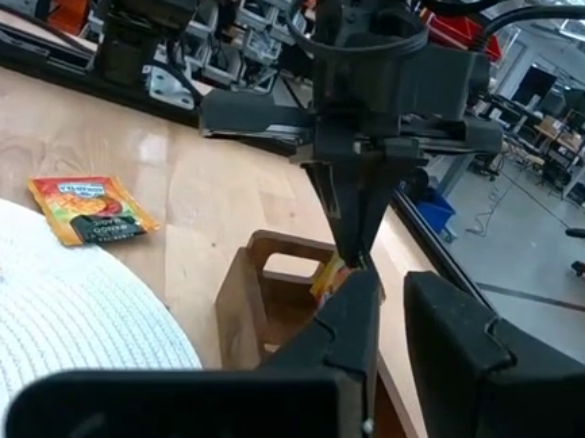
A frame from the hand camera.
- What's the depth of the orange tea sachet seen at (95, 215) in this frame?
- 300mm
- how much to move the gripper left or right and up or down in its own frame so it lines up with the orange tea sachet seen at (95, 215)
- 186mm to the left, 57mm down
